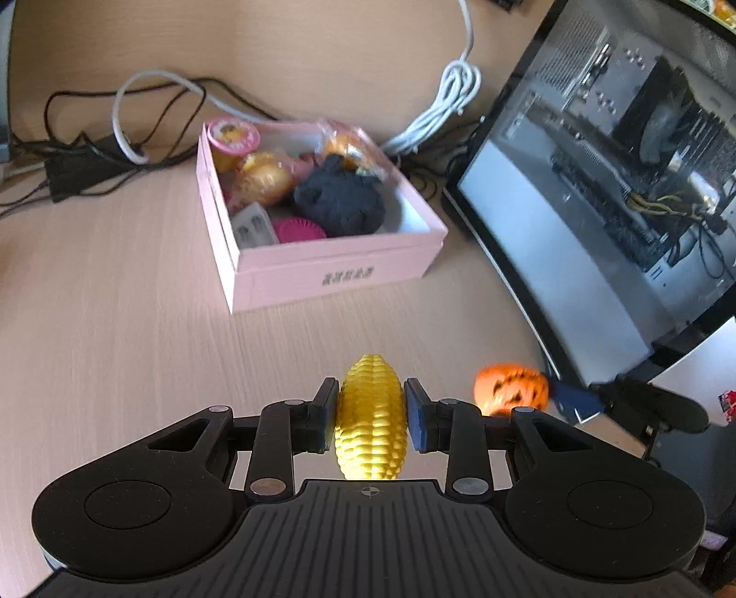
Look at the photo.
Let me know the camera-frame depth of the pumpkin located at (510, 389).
21 centimetres

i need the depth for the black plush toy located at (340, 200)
30 centimetres

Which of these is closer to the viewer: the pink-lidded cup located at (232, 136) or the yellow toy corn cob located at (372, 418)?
the yellow toy corn cob

